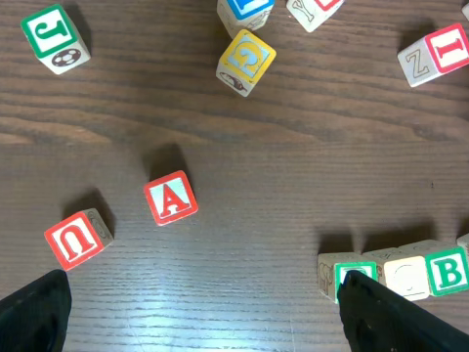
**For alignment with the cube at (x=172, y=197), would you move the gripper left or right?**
Left.

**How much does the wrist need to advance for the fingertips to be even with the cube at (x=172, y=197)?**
4.5 in.

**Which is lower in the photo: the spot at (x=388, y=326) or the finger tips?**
The spot at (x=388, y=326).

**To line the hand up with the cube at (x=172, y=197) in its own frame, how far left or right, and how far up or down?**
Left: 0.8 in, down: 1.3 in.

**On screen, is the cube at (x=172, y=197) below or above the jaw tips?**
Above.

